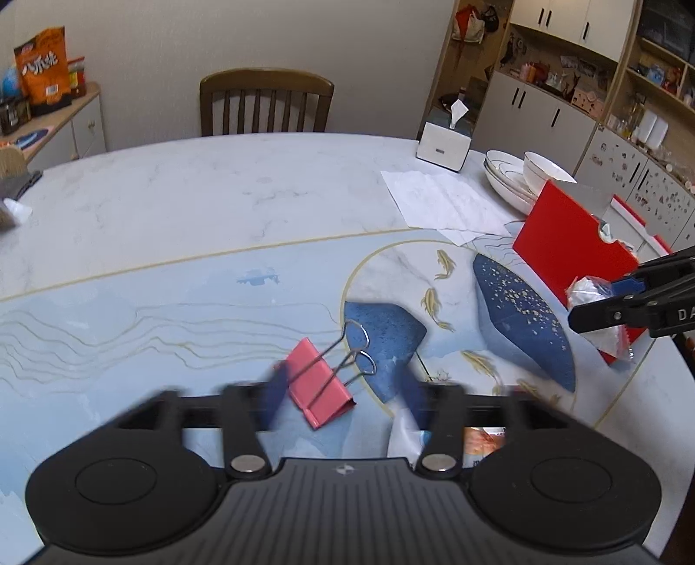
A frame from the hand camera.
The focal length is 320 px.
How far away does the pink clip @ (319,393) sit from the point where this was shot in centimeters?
19.1 centimeters
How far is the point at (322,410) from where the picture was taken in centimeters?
18.8 centimeters
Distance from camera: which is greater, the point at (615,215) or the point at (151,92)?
the point at (151,92)
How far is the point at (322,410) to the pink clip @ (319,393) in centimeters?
1.0 centimeters
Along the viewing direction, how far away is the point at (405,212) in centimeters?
39.2 centimeters
